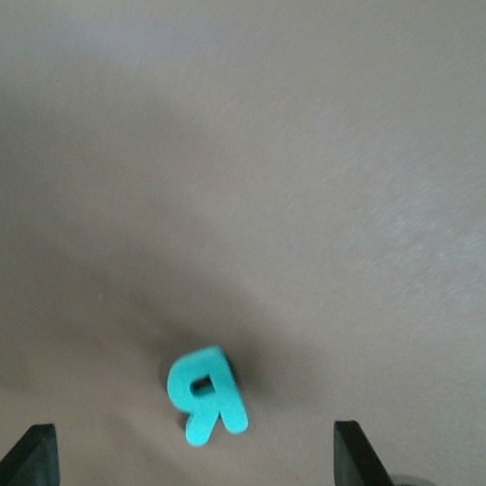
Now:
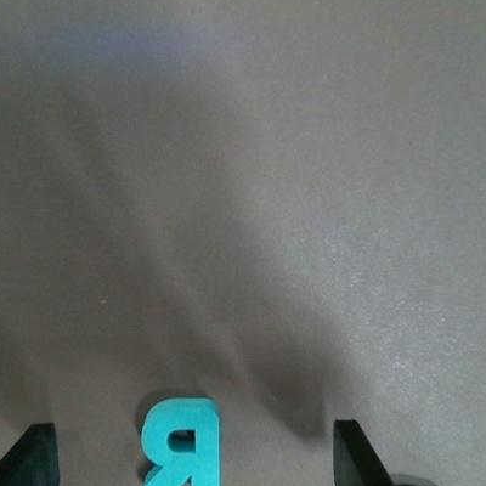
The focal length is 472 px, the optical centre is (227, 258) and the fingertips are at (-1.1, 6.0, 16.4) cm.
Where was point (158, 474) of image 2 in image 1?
[193, 419]
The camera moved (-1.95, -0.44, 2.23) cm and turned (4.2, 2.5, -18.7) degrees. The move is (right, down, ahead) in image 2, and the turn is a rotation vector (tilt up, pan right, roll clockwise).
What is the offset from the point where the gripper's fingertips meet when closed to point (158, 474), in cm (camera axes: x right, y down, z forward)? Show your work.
Same point in image 1: (193, 419)
Lens distortion: small
Corrected for the turn = (193, 419) rotated by (-4.2, -2.5, 18.7) degrees = (114, 436)
Parallax in x = 114 - 158 = -44 px
Pixels from centre = 114 - 227 = -113 px
Depth = (focal length * move right - pixels from centre * move ahead) / parallax = (472 * (-1.95) - (-113) * 2.23) / (-44) = (-920.4 - (-251.99)) / (-44) = -668.41 / (-44) = 15.2 cm
Right of the camera = (x - centre x) * depth / focal length = (158 - 227) * 15.2 / 472 = -2.2 cm
Down from the camera = (y - centre y) * depth / focal length = (474 - 258) * 15.2 / 472 = 7.0 cm
Offset = (right, down, depth) - fingertips = (-2.2, 7.0, 15.2) - (-1.1, 6.0, 16.4) = (-1.1, 1.0, -1.2) cm
Between the fingers? yes
